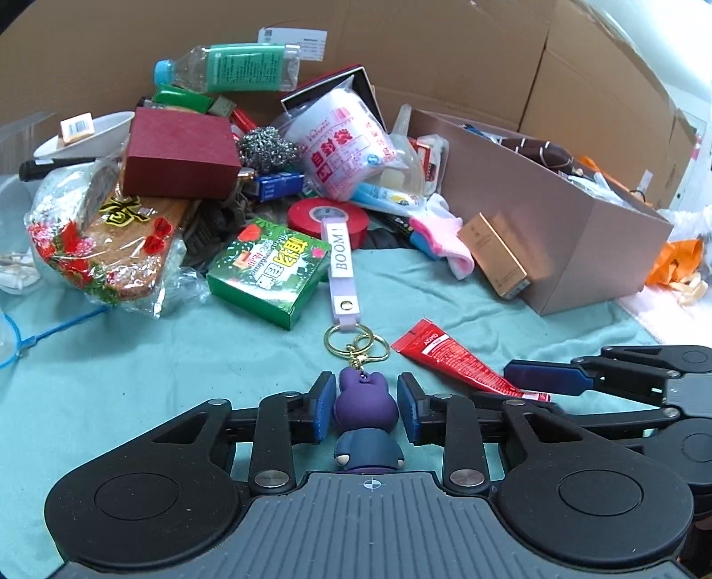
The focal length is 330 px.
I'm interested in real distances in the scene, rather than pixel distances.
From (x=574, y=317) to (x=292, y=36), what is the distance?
0.434 metres

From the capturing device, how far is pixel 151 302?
0.159m

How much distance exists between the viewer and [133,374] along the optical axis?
0.471 ft

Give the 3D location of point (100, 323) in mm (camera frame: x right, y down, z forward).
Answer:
(-172, 13, 161)

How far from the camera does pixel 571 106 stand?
47.1cm

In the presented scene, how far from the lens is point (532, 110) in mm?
463

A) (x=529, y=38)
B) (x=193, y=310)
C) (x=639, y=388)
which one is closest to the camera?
(x=639, y=388)

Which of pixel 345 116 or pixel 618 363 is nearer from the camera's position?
pixel 618 363

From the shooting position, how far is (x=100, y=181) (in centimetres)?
15.2

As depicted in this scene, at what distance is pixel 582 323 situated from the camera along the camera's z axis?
279mm

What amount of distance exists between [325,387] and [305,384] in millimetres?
49

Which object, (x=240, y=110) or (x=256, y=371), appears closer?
(x=256, y=371)

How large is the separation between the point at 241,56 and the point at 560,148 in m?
0.396

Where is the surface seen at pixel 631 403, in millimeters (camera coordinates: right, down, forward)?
(210, 81, 196)

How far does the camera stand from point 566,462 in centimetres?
5.7

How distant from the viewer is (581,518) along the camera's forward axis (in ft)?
0.137

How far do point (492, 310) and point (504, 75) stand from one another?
407 mm

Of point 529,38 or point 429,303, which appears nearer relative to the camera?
point 429,303

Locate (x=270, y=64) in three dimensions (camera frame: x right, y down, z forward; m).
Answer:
(-0.098, -0.236, 0.258)

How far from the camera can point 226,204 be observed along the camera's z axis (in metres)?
0.223

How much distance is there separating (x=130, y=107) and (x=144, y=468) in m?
0.405

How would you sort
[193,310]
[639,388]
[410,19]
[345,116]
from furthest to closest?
[410,19]
[345,116]
[193,310]
[639,388]

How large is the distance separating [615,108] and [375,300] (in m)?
0.742
